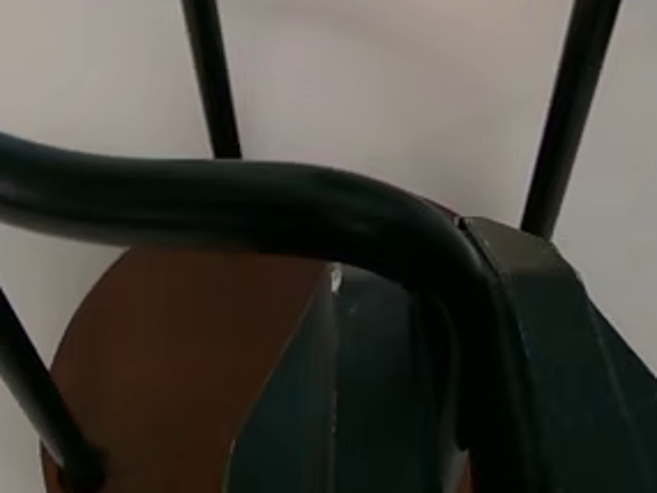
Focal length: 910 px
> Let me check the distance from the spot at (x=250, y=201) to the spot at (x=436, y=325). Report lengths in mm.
I get 21 millimetres.
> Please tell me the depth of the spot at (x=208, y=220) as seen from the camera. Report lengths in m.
0.064 metres from the camera.
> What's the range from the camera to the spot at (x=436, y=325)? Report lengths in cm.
The depth is 7.5 centimetres.
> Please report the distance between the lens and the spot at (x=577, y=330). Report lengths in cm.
The spot at (x=577, y=330) sits about 7.1 centimetres away.
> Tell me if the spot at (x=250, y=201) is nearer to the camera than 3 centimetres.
No
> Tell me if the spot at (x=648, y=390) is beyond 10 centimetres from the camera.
No
